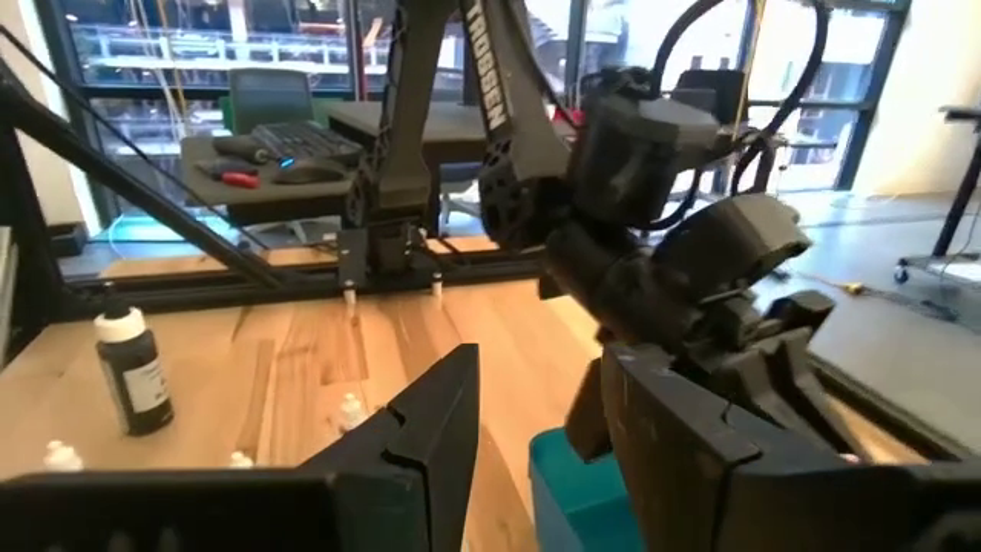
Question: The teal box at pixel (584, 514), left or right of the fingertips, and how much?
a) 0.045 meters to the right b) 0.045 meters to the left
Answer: a

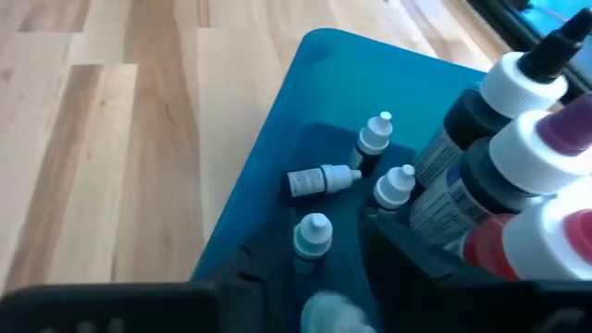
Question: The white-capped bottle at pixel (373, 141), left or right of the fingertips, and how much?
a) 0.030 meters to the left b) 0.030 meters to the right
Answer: b

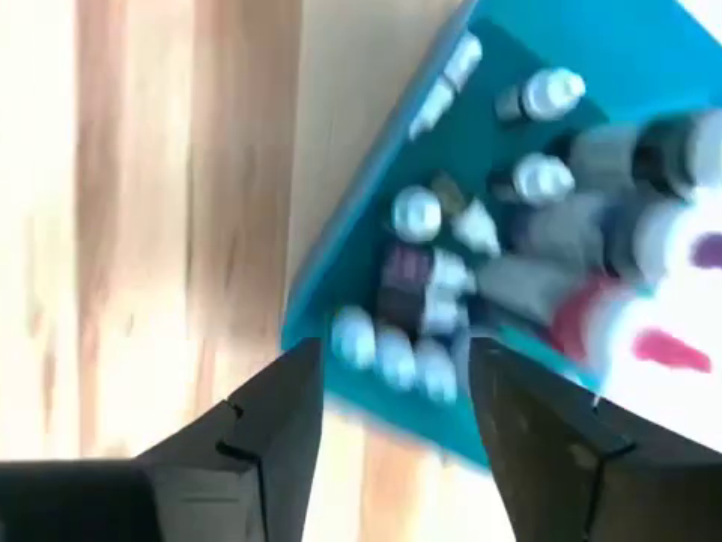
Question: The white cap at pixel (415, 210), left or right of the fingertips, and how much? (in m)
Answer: 0.011 meters to the right.

